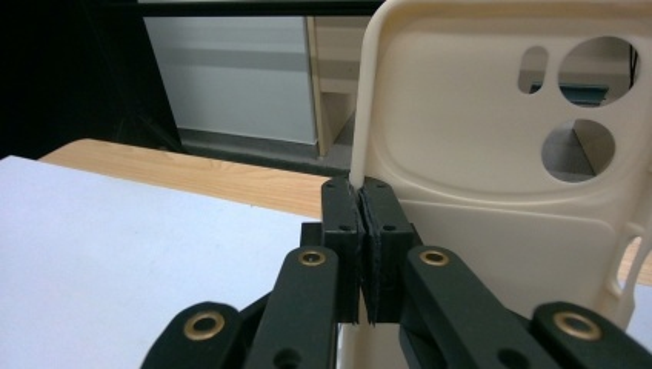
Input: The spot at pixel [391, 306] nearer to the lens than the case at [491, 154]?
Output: yes
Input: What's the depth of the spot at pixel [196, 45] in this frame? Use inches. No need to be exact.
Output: 58in
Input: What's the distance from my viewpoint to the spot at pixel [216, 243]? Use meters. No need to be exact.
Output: 0.31m
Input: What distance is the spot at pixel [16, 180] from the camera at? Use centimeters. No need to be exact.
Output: 43cm
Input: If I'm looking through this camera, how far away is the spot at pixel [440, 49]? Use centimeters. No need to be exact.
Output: 12cm
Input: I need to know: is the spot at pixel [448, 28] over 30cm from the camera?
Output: no
